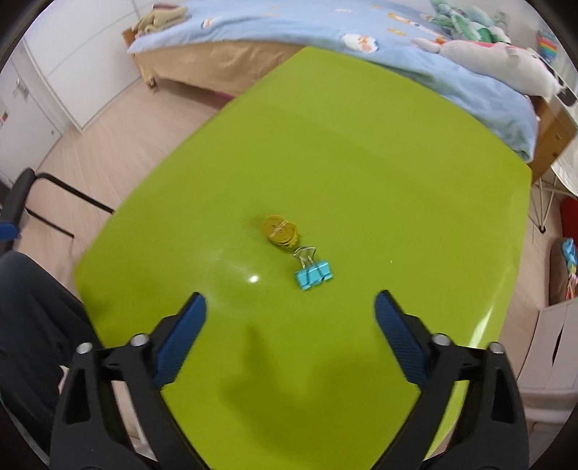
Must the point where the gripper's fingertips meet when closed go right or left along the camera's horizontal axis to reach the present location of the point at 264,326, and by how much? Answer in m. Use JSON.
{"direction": "left", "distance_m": 0.019}

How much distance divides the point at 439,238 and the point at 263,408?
212 millimetres

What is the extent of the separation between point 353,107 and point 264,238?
20.8cm

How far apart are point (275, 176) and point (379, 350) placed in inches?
7.08

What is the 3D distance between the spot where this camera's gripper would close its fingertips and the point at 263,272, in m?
0.05

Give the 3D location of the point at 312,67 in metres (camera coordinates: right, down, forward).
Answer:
(0.039, -0.284, 0.300)

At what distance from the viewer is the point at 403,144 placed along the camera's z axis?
219 mm

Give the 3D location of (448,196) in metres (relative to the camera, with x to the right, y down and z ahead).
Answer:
(0.171, -0.040, 0.191)

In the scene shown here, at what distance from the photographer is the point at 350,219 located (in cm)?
18.8

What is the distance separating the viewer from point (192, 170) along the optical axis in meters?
0.22

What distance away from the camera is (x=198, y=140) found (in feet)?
0.80

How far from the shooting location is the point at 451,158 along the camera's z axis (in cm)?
21.0

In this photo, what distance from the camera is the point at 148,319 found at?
162mm

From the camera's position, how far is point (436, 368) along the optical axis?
0.170 ft

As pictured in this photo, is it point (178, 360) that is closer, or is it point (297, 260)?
point (178, 360)

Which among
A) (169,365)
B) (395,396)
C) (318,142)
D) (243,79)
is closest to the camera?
(169,365)

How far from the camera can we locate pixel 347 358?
0.14 m

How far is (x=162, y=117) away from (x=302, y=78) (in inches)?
39.11

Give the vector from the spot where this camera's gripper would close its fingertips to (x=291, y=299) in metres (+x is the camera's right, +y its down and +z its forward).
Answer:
(0.001, 0.013, 0.036)

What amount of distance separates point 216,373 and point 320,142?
9.54 inches

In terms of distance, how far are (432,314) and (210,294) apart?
188 mm

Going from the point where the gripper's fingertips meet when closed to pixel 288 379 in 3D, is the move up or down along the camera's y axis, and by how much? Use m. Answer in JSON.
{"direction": "down", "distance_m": 0.072}

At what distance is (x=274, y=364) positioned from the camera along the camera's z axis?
0.15m

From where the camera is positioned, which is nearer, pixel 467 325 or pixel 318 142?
pixel 467 325

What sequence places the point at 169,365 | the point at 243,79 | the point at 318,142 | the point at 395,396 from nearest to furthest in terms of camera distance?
1. the point at 169,365
2. the point at 395,396
3. the point at 318,142
4. the point at 243,79

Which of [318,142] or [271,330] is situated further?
[318,142]

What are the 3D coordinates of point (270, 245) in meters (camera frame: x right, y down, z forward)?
(-0.015, 0.009, 0.184)
